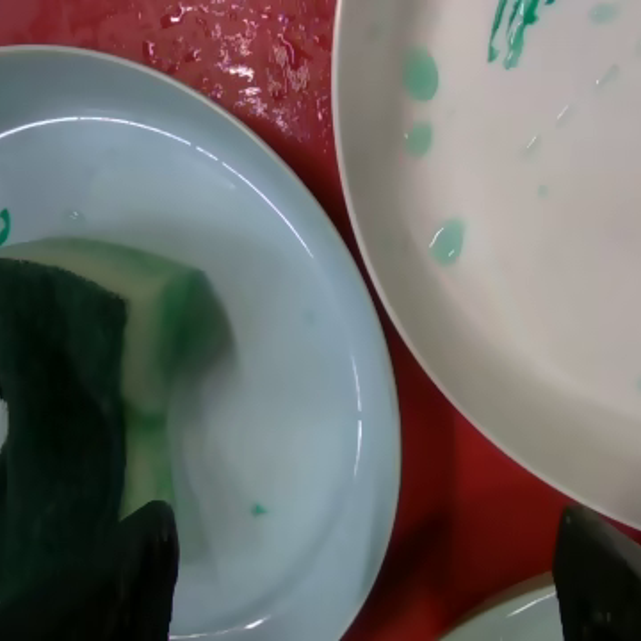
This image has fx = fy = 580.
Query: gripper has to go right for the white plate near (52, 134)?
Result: No.
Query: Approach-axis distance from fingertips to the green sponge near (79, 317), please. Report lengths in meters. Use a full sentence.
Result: Looking down the gripper's axis, the fingertips are behind the green sponge near (79, 317) by 0.046 m.
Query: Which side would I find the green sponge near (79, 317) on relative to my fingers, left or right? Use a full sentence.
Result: With the gripper as reference, the green sponge near (79, 317) sits to the left.
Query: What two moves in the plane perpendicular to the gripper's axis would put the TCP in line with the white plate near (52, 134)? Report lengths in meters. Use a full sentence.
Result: Move the gripper 0.085 m to the left and 0.052 m up.
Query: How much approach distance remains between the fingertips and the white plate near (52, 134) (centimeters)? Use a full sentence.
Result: To be level with the white plate near (52, 134), the gripper must still advance 8.9 cm.
